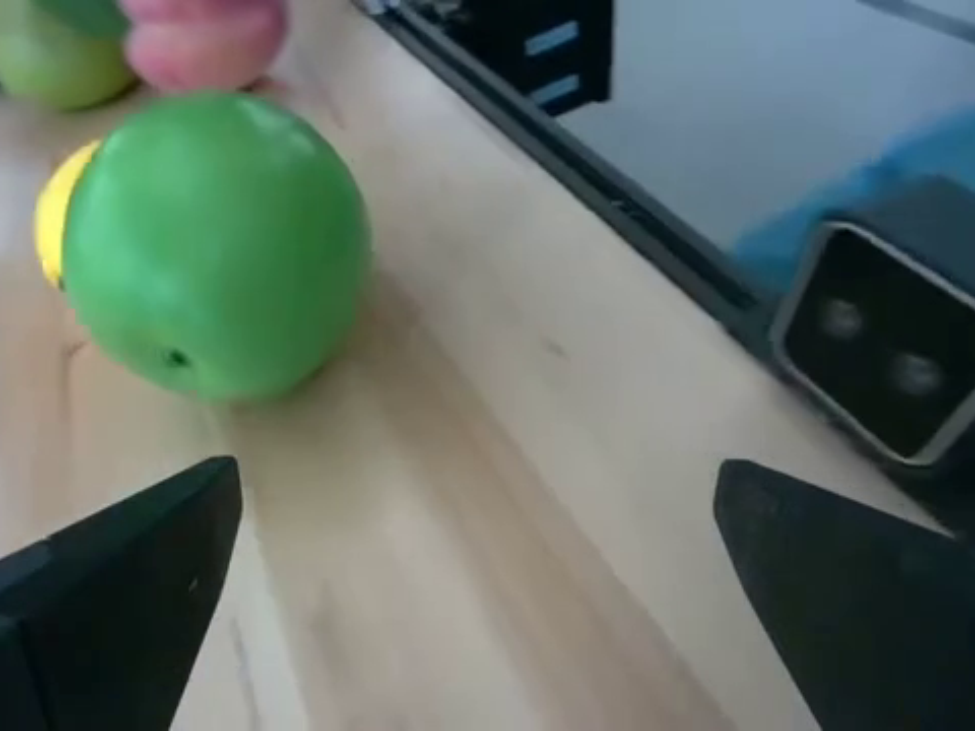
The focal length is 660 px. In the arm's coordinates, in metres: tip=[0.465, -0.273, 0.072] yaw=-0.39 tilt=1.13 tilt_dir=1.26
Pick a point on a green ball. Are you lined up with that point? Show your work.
Green ball: at (216, 248)
Spot straight below the gripper: (507, 629)
Offset right in the image ≈ -0.057 m
Offset up in the image ≈ 0.064 m
Image right, in the arm's axes = (cos(yaw), sin(yaw)) = (cos(-0.39), sin(-0.39)) = (0.925, -0.380)
Image up, in the arm's axes = (-sin(yaw), cos(yaw)) = (0.380, 0.925)
Move = offset right · image right + offset up · image up = -0.057 · (0.925, -0.380) + 0.064 · (0.380, 0.925) = (-0.028, 0.081) m
Goal = tip + move = (0.465, -0.273) + (-0.028, 0.081) = (0.437, -0.192) m
Distance to move = √((-0.028)² + 0.081²) = 0.086 m
Lined up (within 0.02 m)? 0.086 ≥ 0.02, so no
